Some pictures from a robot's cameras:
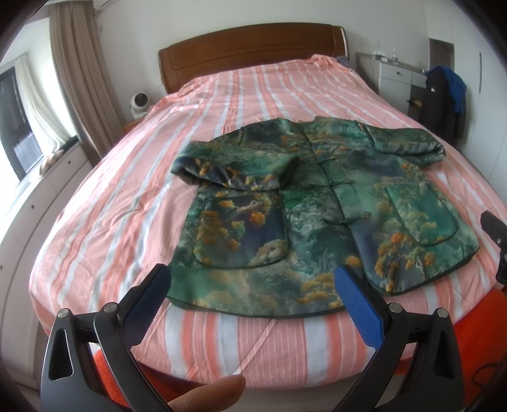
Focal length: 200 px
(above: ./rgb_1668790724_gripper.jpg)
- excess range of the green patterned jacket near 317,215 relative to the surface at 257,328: 0.106m
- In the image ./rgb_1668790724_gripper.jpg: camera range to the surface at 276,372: 0.164m
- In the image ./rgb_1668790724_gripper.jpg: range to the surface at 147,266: 0.290m
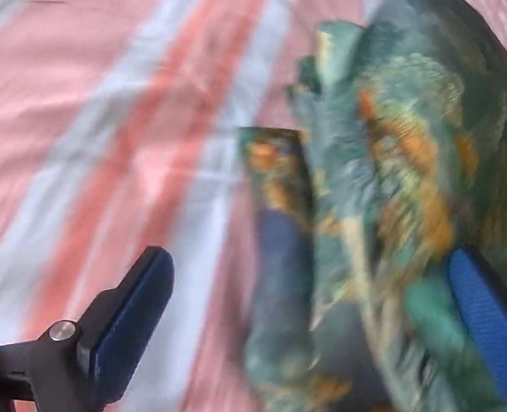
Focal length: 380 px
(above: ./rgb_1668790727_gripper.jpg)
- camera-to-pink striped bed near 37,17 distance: 0.192m
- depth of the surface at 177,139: 0.210m
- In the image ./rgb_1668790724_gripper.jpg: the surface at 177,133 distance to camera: 0.696m
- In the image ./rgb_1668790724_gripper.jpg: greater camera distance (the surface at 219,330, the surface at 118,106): The surface at 118,106
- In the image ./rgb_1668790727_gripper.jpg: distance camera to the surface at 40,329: 0.141m
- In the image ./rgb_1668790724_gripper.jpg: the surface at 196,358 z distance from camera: 0.182m
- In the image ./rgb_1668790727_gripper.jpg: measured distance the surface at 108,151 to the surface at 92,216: 0.036m
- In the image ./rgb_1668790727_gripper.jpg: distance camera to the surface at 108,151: 0.187m
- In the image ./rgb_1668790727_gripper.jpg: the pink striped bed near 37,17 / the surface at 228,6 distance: 0.156m
